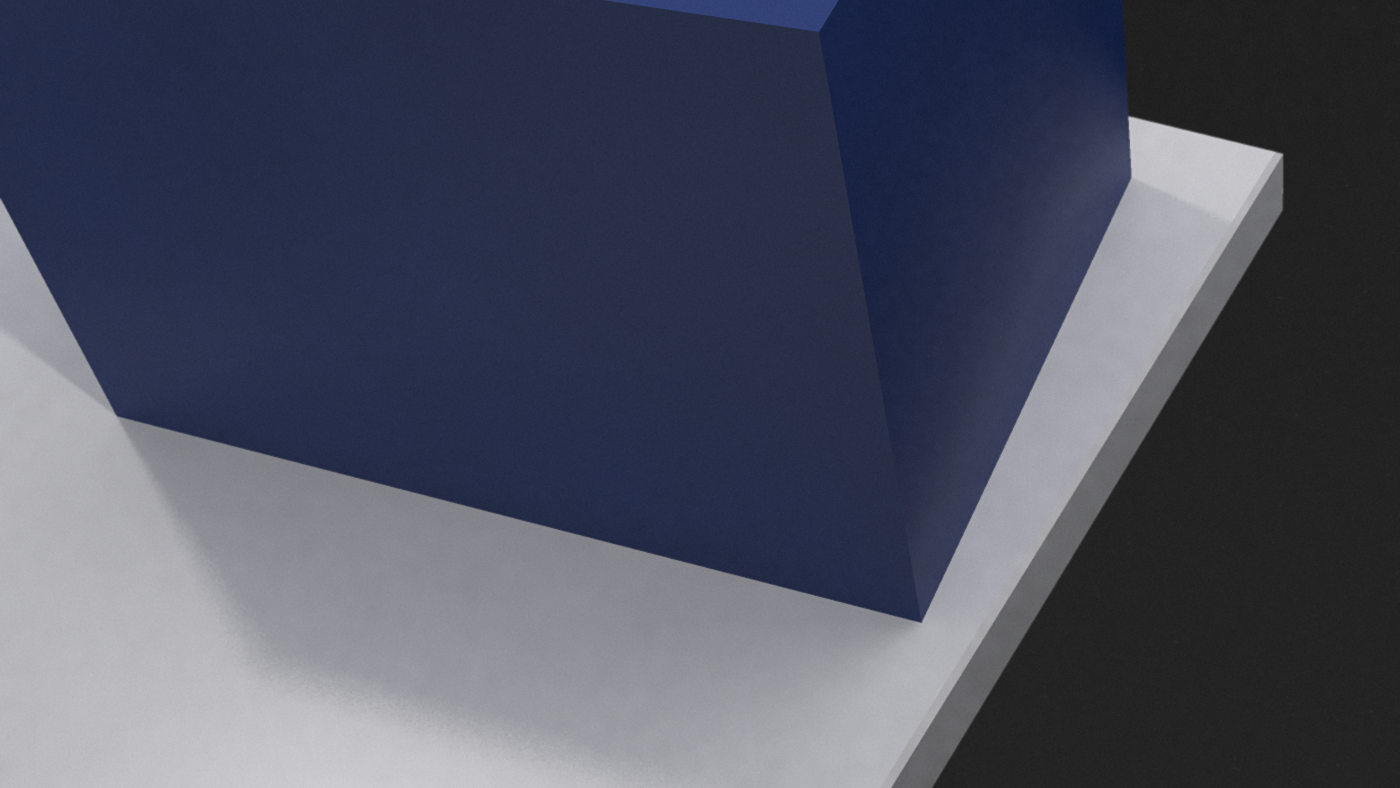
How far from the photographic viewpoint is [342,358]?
0.70 metres

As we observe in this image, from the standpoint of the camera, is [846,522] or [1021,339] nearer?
[846,522]

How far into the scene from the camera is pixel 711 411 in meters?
0.64

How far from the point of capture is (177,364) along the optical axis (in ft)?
2.46

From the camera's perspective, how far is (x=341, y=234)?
0.65m

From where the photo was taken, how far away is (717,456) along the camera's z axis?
65.4 centimetres

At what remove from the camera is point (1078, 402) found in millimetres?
719

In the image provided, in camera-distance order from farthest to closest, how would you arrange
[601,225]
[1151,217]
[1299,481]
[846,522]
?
1. [1299,481]
2. [1151,217]
3. [846,522]
4. [601,225]

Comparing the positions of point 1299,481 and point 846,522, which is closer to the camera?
point 846,522

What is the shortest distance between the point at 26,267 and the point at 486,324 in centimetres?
28.0

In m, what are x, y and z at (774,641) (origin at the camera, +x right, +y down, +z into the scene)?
(0.022, 0.073, 0.676)

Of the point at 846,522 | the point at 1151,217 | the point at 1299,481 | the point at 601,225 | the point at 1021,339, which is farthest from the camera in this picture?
the point at 1299,481

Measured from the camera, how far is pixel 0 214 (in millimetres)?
883

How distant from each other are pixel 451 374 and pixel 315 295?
4.7cm

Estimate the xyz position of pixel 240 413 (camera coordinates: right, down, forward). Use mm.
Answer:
(-152, 6, 754)

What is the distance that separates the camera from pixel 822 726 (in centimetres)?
65.3

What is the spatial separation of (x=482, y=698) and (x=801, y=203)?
20.4 centimetres

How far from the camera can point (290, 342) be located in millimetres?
708

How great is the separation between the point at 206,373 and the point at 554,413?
5.44 inches

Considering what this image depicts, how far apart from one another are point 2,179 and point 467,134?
19.5 centimetres

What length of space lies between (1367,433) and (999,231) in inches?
49.57

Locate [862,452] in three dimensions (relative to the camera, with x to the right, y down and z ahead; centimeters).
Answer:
(4.4, 1.6, 62.3)

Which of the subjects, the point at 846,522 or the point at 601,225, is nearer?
the point at 601,225
